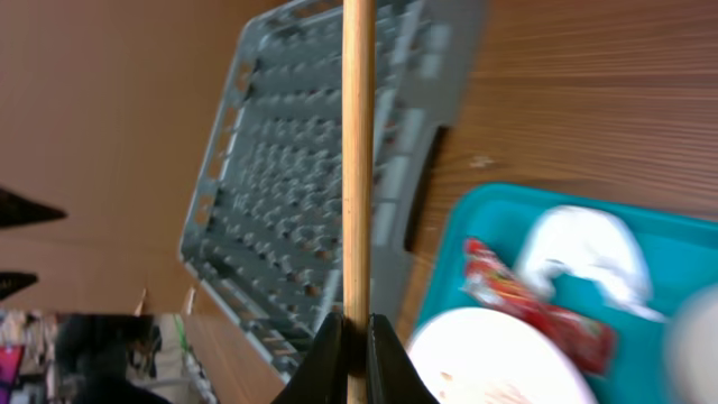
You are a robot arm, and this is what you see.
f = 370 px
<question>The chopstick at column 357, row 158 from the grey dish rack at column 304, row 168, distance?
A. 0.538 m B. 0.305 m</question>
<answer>A</answer>
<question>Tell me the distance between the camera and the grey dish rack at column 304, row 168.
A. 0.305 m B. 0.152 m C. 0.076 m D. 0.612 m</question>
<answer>D</answer>
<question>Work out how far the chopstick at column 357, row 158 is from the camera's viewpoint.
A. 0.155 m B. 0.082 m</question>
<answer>B</answer>
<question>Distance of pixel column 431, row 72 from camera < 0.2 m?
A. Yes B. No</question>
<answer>B</answer>
